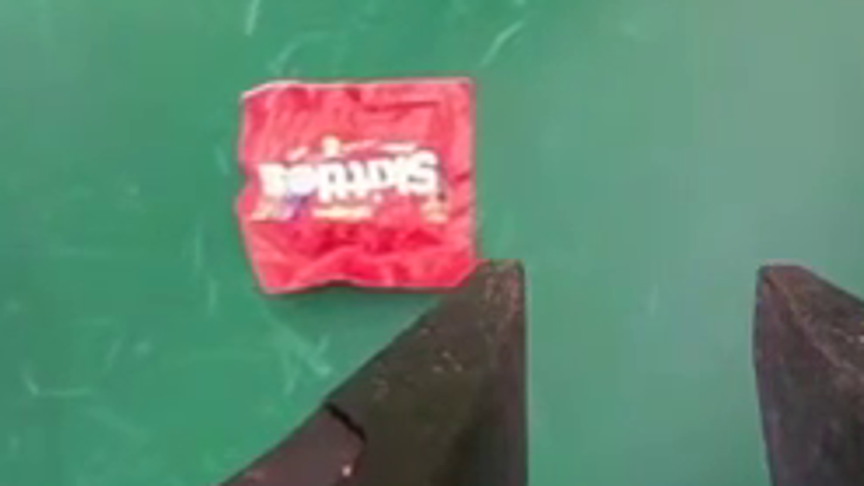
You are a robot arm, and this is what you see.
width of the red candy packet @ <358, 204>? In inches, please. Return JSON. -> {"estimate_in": 3.0}
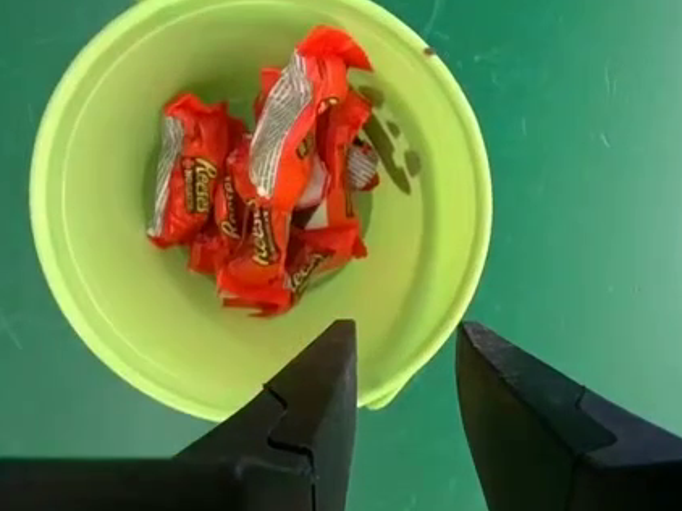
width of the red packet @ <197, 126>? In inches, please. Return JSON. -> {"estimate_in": 1.0}
